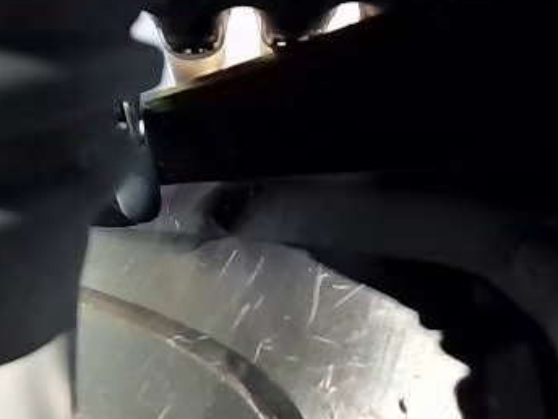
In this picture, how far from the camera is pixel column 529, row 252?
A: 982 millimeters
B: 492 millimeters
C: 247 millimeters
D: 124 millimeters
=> D
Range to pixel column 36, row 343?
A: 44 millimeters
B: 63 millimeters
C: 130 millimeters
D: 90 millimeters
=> B
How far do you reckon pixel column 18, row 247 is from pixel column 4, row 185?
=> 7 millimeters.
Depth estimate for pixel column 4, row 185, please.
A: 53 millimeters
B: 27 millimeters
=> A
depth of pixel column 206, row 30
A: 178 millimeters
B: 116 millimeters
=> B
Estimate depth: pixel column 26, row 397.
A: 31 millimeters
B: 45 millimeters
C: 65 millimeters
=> C
